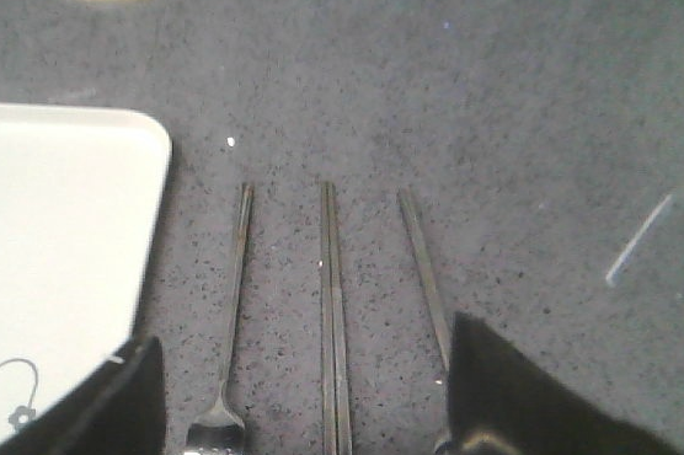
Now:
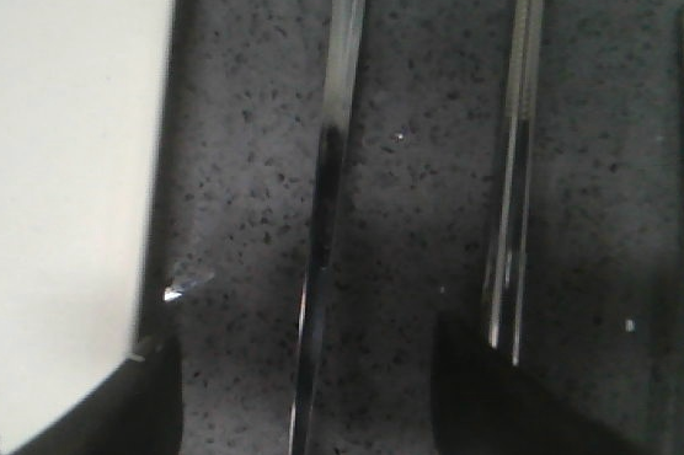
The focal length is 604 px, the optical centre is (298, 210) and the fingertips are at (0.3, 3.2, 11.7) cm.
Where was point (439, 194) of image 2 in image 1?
[295, 271]
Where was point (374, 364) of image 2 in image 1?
[267, 356]
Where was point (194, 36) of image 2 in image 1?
[170, 214]
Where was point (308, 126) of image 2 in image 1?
[225, 246]
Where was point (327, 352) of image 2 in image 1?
[239, 351]
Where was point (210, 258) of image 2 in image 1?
[173, 309]
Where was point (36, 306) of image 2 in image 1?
[72, 337]
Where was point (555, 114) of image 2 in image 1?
[347, 235]
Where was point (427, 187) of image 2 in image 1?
[289, 268]
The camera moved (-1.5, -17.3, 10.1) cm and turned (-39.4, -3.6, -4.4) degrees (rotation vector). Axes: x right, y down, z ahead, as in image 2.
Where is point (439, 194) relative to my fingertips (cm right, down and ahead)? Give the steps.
In image 1: (295, 271)
Lens distortion: small
Corrected for the turn = (295, 271) rotated by (39.4, 3.6, 4.4) degrees = (351, -191)
Shift in y = -191 − 194 = -385 px
Pixels from centre = -191 − 210 = -401 px
Depth = (focal length × move down − pixels from centre × move ahead) / shift = (604 × (-17.3) − (-401) × 10.1) / (-385) = (-10449.2 − (-4050.1)) / (-385) = -6399.1 / (-385) = 16.6 cm
Right of the camera = (x − centre x) × depth / focal length = (439 − 298) × 16.6 / 604 = 3.9 cm
Down from the camera = (y − centre y) × depth / focal length = (194 − 210) × 16.6 / 604 = -0.4 cm
From the fingertips = (right, down, depth) − fingertips = (3.9, -0.4, 16.6) − (0.3, 3.2, 11.7) = (3.6, -3.6, 4.9) cm
Would closing now pinch that exact spot? no
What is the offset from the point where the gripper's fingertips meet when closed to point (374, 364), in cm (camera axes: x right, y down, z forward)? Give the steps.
In image 1: (267, 356)
Lens distortion: small
Corrected for the turn = (267, 356) rotated by (39.4, 3.6, 4.4) degrees = (311, -83)
Shift in y = -83 − 364 = -447 px
Pixels from centre = -83 − 210 = -293 px
Depth = (focal length × move down − pixels from centre × move ahead) / shift = (604 × (-17.3) − (-293) × 10.1) / (-447) = (-10449.2 − (-2959.3)) / (-447) = -7489.9 / (-447) = 16.8 cm
Right of the camera = (x − centre x) × depth / focal length = (374 − 298) × 16.8 / 604 = 2.1 cm
Down from the camera = (y − centre y) × depth / focal length = (364 − 210) × 16.8 / 604 = 4.3 cm
From the fingertips = (right, down, depth) − fingertips = (2.1, 4.3, 16.8) − (0.3, 3.2, 11.7) = (1.8, 1.1, 5.1) cm
Would closing now pinch that exact spot? no
